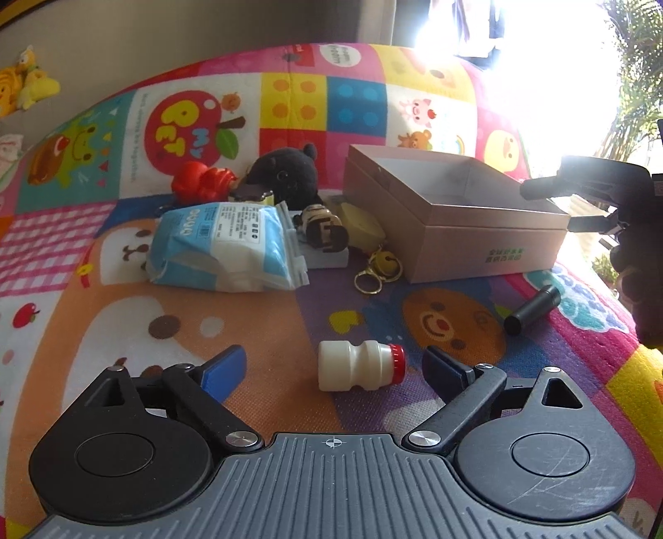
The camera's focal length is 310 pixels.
Is there a black plush in view?
Yes.
Give a pixel on the blue-white tissue pack, and its distance along the optical axis in centimetres.
(223, 248), 19 cm
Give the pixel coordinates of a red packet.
No red packet in this image.
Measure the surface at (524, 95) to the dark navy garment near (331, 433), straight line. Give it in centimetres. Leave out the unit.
Not in view.
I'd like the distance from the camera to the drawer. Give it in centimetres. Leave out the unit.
No drawer visible.
Checking: how far is the surface at (492, 66) from my camera right now (centimetres)? Leave out the unit.
198
Distance of the black cylinder from the lens (centimetres)? Leave out the unit.
20
